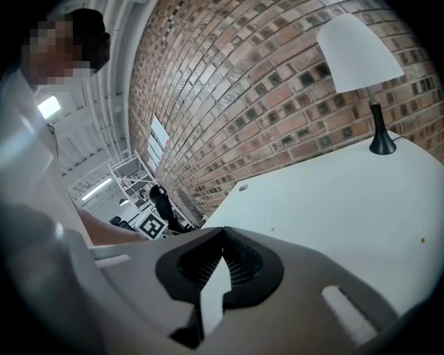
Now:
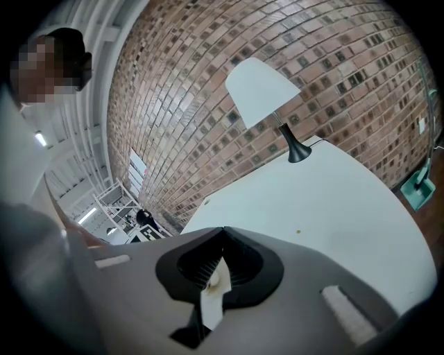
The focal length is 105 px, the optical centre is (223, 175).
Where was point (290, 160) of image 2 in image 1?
[373, 149]
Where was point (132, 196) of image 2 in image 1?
[148, 170]
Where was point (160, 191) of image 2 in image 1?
[181, 167]
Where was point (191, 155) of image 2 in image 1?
[233, 123]
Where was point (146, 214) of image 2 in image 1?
[161, 191]
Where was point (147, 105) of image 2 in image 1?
[182, 59]
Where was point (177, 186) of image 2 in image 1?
[204, 164]
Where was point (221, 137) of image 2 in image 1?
[285, 103]
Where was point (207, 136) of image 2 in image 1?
[263, 99]
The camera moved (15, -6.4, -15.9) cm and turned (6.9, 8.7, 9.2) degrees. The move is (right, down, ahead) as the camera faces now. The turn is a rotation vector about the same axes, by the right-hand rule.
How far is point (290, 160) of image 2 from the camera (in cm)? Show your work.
Same point in image 1: (373, 149)
Lens distortion: too large to triangulate
Depth ≈ 36.2 cm
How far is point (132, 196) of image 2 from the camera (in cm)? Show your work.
Same point in image 1: (148, 170)
Lens distortion: too large to triangulate
Depth ≈ 178.5 cm
